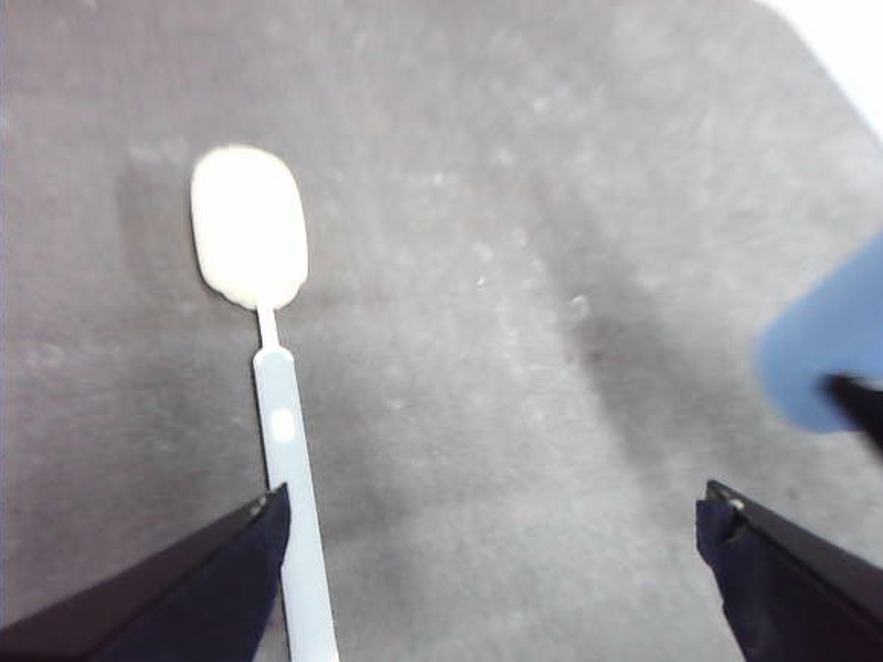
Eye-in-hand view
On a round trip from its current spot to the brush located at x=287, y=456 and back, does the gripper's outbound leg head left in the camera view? Yes
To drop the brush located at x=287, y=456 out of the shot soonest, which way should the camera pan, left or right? Right
